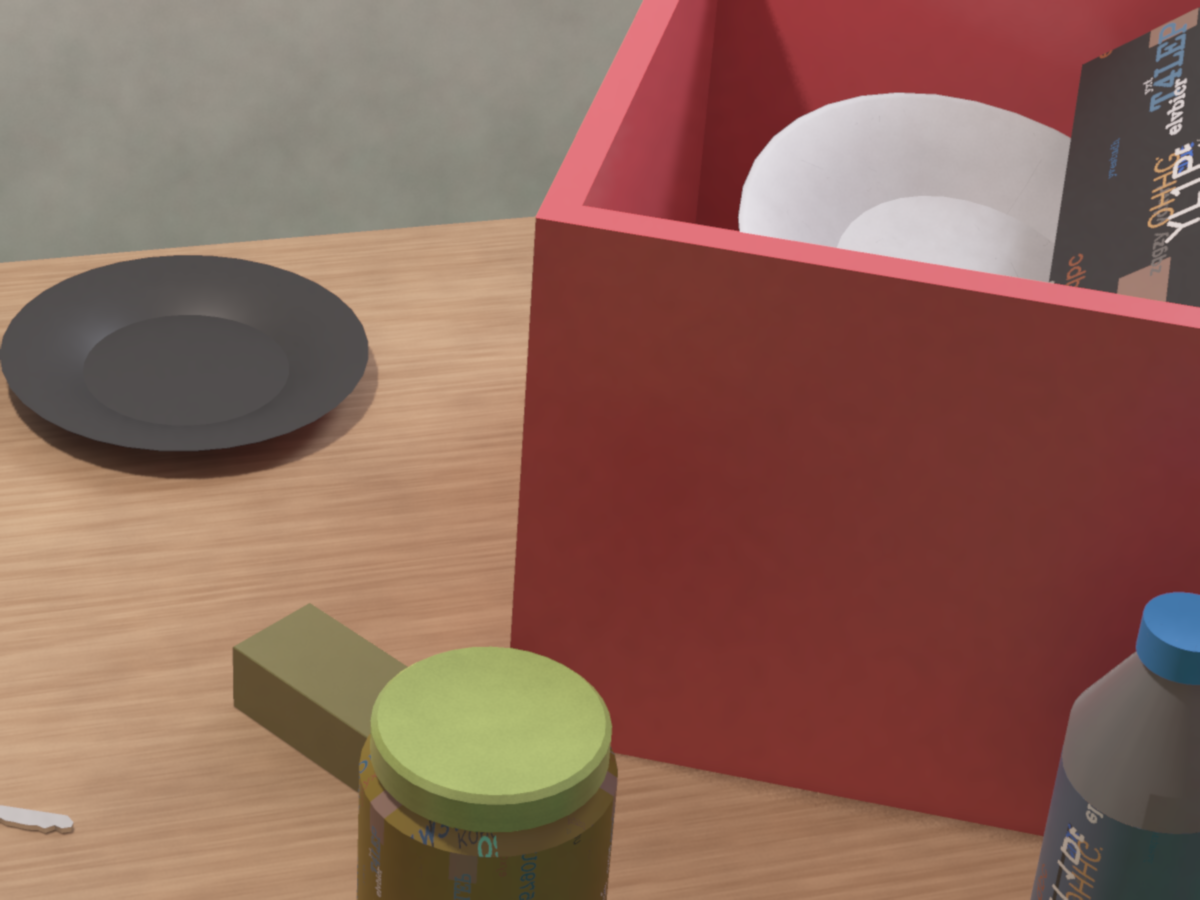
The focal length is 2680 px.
[request] Is the jar at [486, 782] nearer to the camera than the plate at [184, 352], or the other way round?
[reply] the jar
[request] How far does the camera sit from pixel [306, 391]?
[reply] 45.7 inches
[request] What's the depth of pixel [606, 250] in this frame?
[reply] 34.5 inches
[request] Give the depth of pixel [507, 519] relative to the camera.
[reply] 43.7 inches
[request] What's the distance to pixel [91, 256] from the camera position?
[reply] 49.7 inches
[request] Which lies at a shorter distance from the camera: pixel [19, 390] or pixel [137, 871]?
[reply] pixel [137, 871]
[request] What is the distance between the camera and pixel [740, 185]?
[reply] 46.5 inches
